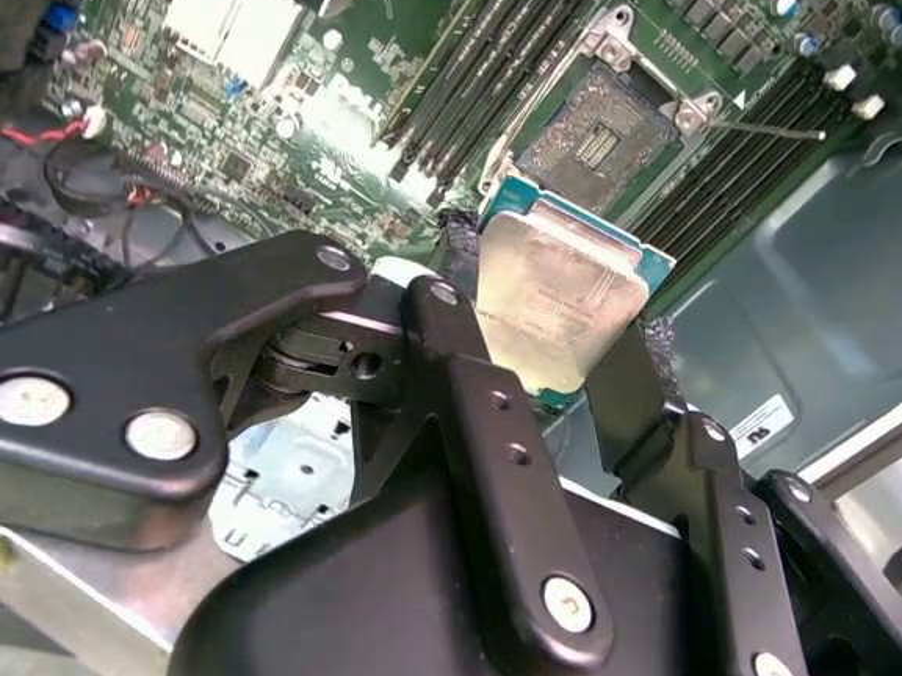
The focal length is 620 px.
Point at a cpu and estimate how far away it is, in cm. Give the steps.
Pixel: (564, 284)
Edge pixels: (478, 252), (617, 335)
Span in pixels = sqrt((617 - 478)^2 + (335 - 252)^2) = 162 px
True span: about 4.0 cm
Depth = focal length * true span / span in pixels = 620 * 4.0 / 162 = 15.3 cm
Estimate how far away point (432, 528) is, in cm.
7.1
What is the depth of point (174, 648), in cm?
5.3
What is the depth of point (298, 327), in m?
0.097
